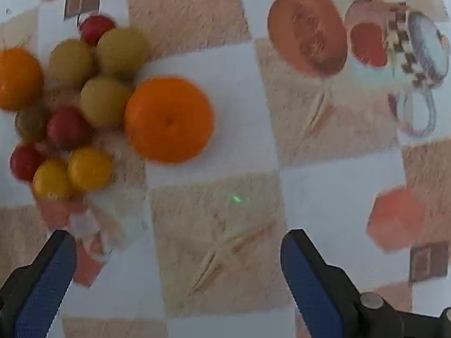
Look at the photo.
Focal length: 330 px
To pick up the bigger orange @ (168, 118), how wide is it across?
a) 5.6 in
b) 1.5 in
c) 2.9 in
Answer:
b
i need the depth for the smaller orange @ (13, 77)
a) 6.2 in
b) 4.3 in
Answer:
a
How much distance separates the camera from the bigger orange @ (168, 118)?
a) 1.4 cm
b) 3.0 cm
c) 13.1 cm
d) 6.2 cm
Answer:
c
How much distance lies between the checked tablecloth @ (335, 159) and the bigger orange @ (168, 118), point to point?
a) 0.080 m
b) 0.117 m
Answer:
a
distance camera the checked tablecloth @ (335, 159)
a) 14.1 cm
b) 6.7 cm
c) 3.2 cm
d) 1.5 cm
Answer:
a
